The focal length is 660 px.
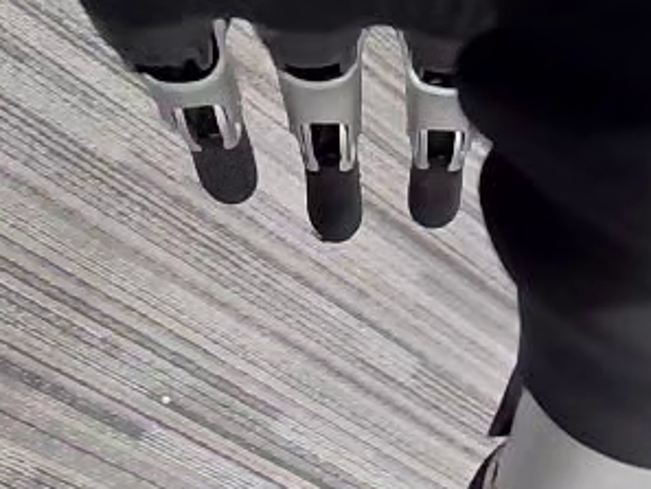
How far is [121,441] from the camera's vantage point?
1.846 ft

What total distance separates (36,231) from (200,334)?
0.500 ft

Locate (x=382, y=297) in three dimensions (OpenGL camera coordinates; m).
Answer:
(0.058, -0.055, -0.667)

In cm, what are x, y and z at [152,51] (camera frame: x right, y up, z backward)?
(-3.0, 3.4, -12.9)

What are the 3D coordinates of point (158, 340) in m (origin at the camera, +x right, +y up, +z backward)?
(-0.141, -0.085, -0.588)

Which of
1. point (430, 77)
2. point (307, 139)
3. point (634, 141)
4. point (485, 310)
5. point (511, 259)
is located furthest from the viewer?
point (485, 310)

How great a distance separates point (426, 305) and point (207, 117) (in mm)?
537

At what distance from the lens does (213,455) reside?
1.912 feet

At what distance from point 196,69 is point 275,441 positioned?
50.6cm

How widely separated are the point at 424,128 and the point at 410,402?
531 millimetres

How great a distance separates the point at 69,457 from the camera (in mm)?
549

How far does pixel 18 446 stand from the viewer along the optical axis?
1.768ft

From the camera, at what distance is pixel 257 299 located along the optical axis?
0.62 m

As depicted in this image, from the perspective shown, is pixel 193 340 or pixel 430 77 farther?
pixel 193 340

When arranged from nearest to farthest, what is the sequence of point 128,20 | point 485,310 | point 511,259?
point 511,259 < point 128,20 < point 485,310

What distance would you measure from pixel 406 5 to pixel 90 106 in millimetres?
573

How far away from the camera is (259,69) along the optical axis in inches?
26.39

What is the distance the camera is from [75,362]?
0.56 m

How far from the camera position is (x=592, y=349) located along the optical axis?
0.07 meters

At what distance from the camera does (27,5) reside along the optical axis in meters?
0.61

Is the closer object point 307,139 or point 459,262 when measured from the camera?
point 307,139

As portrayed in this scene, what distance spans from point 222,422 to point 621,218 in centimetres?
56.9
